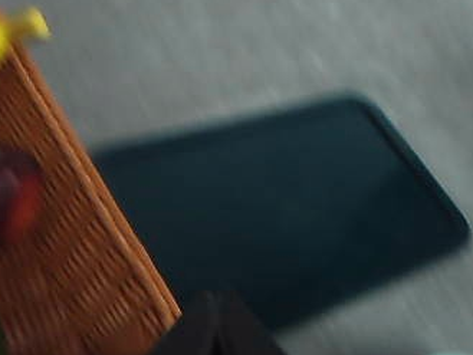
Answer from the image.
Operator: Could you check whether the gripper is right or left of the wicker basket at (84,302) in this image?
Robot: right
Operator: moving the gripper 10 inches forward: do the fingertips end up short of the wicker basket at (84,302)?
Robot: no
